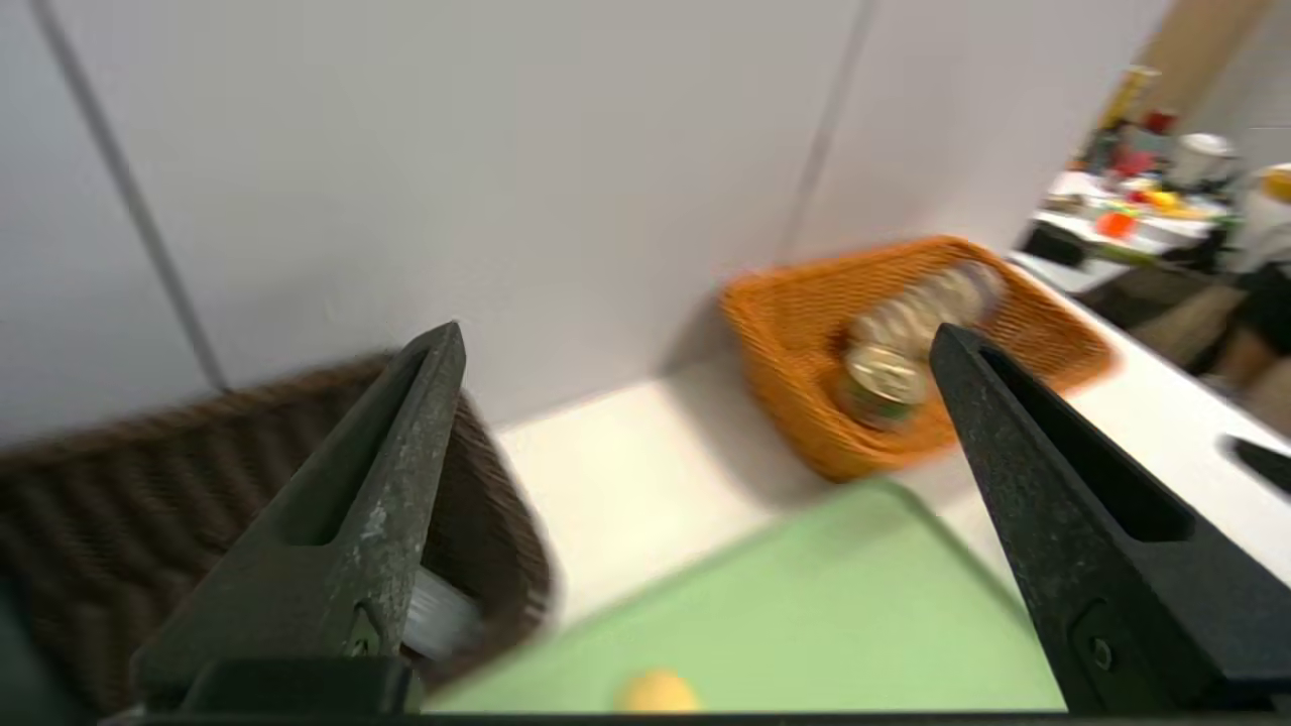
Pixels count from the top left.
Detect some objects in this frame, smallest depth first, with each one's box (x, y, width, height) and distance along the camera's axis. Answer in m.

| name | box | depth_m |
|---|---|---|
| dark brown basket | [0, 357, 551, 357] | 0.339 |
| yellow round object | [618, 670, 82, 43] | 0.352 |
| green cutting board | [428, 480, 636, 232] | 0.421 |
| orange plastic basket | [722, 237, 390, 245] | 0.566 |
| clear plastic container | [850, 262, 155, 97] | 0.579 |

